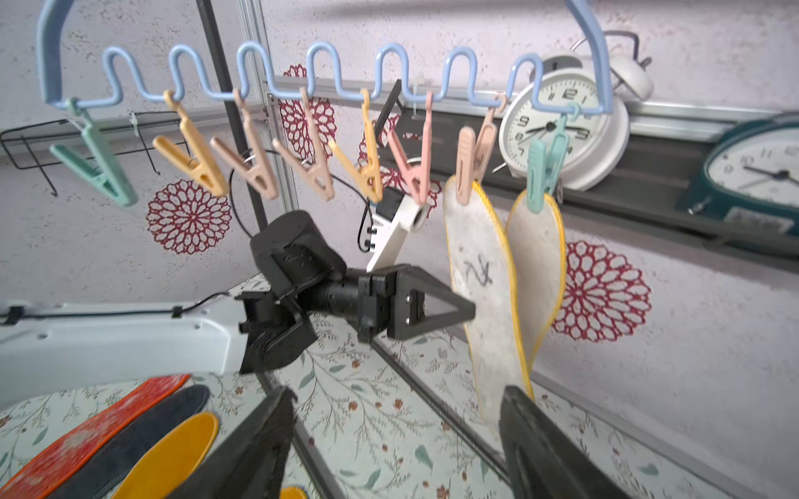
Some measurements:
To aim the TCP right at the orange clothespin located at x=201, y=169, is that up or down in the image? Answer in a sentence.

Camera frame says up.

Left or right: where is the peach clothespin located at x=259, y=175 relative to the jaws? Answer in a sentence.

Pretty sure it's left.

How far apart sideways are the gripper tips and the orange clothespin located at x=201, y=169, and in what direction? Give it in inches. Tell me briefly.

Just about 5.1 inches to the left.

How far forward until the jaws are level with the orange clothespin located at x=201, y=169? Give it in inches. Tell me briefly.

4.7 inches from the fingertips.

